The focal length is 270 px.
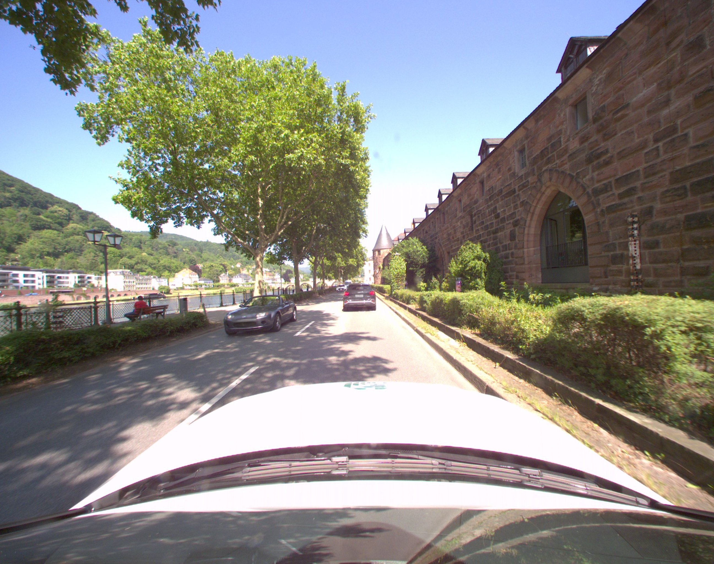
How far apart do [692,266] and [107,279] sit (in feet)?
61.8

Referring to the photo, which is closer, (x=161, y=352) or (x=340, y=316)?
(x=161, y=352)

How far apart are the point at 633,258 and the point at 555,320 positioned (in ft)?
27.3

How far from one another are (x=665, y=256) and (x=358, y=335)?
9.12 metres

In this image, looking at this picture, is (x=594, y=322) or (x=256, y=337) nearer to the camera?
(x=594, y=322)

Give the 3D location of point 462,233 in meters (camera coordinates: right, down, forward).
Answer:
(8.32, -3.88, 22.22)

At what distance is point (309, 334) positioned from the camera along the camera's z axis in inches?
308

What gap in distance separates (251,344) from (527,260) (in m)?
13.7

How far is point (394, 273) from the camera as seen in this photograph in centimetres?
1967

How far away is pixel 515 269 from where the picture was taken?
1496 centimetres

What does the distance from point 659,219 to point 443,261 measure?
19088 mm

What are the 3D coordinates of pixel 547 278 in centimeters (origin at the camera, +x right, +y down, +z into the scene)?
(929, -8, 1337)

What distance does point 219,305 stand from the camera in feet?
72.1

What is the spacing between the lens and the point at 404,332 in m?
7.90

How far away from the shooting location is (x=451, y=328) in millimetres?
6506

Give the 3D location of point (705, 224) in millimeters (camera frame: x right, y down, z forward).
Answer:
(8696, -1404, 6759)

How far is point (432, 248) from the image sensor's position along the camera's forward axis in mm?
30617

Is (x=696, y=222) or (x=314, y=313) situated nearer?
(x=696, y=222)

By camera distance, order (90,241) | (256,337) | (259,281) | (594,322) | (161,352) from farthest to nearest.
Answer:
(259,281), (90,241), (256,337), (161,352), (594,322)

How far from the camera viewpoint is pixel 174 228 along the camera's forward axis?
23.1m

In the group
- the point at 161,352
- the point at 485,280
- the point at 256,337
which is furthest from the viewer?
the point at 485,280

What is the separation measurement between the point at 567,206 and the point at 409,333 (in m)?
12.5

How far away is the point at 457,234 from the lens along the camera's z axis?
2326 centimetres
